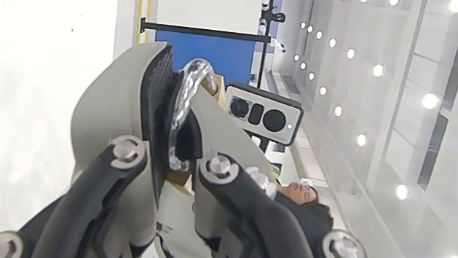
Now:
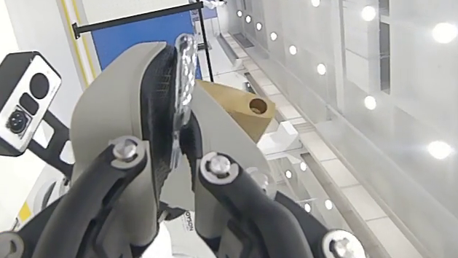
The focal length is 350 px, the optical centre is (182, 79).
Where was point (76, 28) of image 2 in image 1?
[143, 23]
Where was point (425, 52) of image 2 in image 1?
out of view
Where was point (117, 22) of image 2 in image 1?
[182, 30]
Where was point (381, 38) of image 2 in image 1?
[435, 131]
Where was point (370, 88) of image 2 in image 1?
[407, 177]
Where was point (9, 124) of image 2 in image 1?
hidden
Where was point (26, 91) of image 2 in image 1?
hidden
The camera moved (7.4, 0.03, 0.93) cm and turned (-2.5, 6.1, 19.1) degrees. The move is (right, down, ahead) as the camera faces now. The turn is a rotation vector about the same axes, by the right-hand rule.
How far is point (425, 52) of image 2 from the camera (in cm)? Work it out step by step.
Same point in image 1: out of view, so can't triangulate
Depth ≈ 442.7 cm
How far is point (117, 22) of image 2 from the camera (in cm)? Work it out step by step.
Same point in image 1: (182, 30)
Lens distortion: small
With the camera's turn undone = (182, 30) rotated by (2.5, -6.1, -19.1) degrees = (126, 23)
Disparity in x = 126 − 117 = 9 px, too small to triangulate
Depth ≈ 295.1 cm
